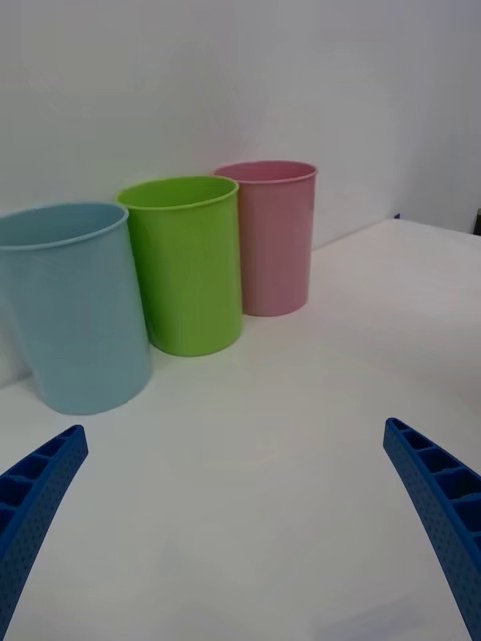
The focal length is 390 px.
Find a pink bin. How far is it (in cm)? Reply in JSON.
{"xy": [276, 210], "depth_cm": 56.5}
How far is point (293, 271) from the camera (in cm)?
63.2
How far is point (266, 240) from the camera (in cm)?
58.9
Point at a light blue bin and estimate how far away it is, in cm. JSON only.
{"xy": [72, 294], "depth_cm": 40.5}
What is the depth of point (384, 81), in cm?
82.2
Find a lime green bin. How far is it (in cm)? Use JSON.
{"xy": [185, 247], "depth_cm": 48.5}
